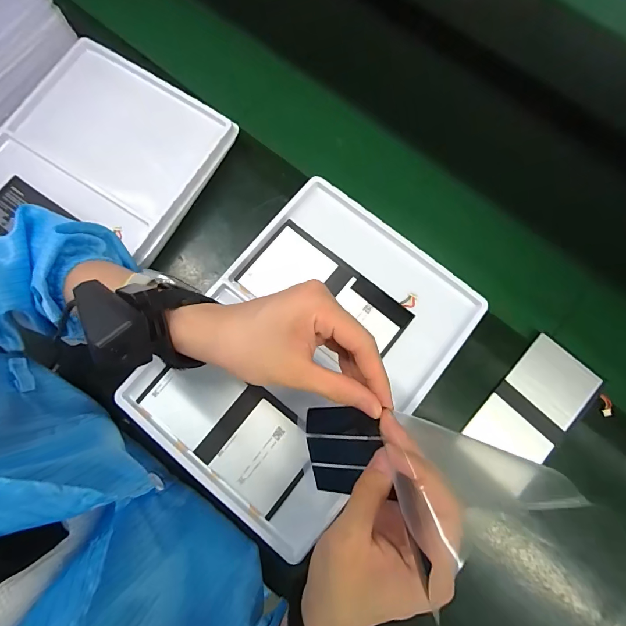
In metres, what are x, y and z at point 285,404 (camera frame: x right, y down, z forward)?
(-0.028, 0.091, 0.359)

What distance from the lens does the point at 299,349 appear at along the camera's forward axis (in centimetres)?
23.0

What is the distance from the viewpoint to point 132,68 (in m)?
0.455

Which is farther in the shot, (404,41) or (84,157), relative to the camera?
(404,41)

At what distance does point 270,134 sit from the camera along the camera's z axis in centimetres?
49.5

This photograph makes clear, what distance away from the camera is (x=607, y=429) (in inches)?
15.67

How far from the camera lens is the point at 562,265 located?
454mm

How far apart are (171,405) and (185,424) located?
2.5cm

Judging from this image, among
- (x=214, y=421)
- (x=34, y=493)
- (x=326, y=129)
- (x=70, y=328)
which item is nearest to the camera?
(x=34, y=493)

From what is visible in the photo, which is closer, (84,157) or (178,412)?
(178,412)

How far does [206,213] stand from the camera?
0.464 m

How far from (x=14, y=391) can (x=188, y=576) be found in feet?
0.667

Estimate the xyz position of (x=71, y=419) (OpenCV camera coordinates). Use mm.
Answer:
(-213, 94, 318)

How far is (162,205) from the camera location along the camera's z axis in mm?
416

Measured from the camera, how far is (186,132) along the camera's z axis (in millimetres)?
442

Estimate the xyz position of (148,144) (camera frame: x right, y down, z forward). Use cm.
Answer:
(-20.4, -20.9, 44.6)

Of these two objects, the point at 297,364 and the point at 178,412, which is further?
the point at 178,412

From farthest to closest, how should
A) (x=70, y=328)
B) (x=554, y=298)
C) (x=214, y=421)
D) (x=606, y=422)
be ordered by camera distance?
(x=554, y=298)
(x=606, y=422)
(x=214, y=421)
(x=70, y=328)

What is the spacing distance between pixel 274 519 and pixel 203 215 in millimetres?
360

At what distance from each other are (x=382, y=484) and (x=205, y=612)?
18.5 cm

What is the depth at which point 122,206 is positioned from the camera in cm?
42.5

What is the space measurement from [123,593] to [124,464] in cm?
8.1

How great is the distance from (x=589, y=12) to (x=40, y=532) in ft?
3.138
